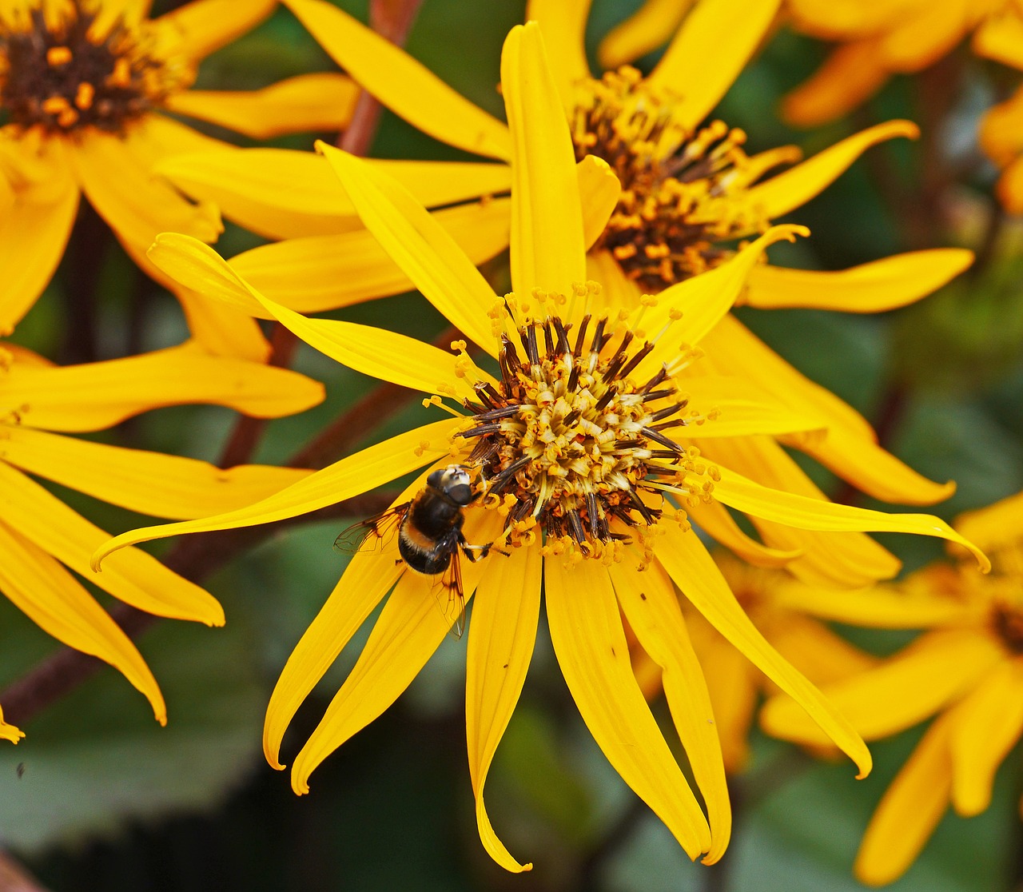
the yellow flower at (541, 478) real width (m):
0.086
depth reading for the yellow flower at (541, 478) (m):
0.197
